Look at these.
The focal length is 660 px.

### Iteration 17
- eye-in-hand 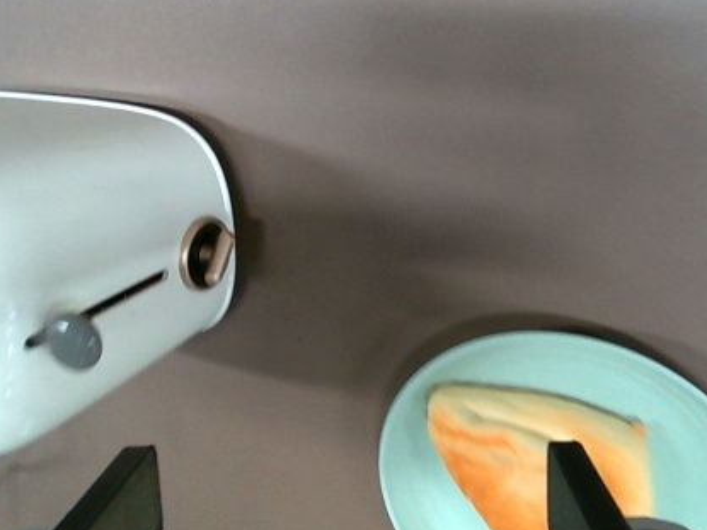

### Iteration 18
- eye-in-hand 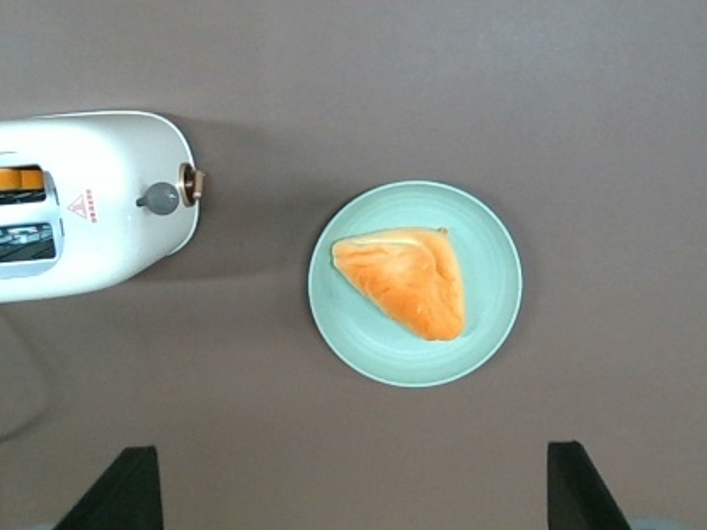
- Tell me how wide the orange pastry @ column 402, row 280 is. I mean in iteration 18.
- Approximately 10.2 centimeters.
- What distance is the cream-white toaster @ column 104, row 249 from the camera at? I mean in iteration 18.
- The cream-white toaster @ column 104, row 249 sits about 46.7 centimeters away.
